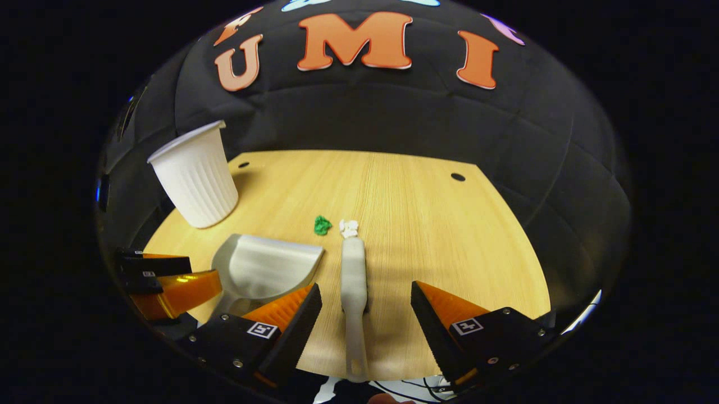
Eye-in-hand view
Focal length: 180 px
[request] The small broom at column 354, row 280 from the white scrap at column 350, row 225, distance?
[reply] ~137 mm.
[request] Depth reading at the green scrap at column 322, row 225?
[reply] ~331 mm.
[request] camera to the small broom at column 354, row 280 distance pls
[reply] ~219 mm.
[request] From the camera, how far is the desk at column 449, row 225?
[reply] ~337 mm.
[request] What depth does the camera see the white scrap at column 350, row 225 at?
[reply] ~334 mm.
[request] What depth would a depth sensor at the camera report for the surface at column 226, row 207?
[reply] ~335 mm.
[request] Which is closer: the surface at column 383, row 192, the surface at column 214, row 170?
[reply] The surface at column 214, row 170.
[request] If I drew a straight line from the desk at column 449, row 225 to the green scrap at column 322, row 225, how long would it be?
[reply] ~257 mm.
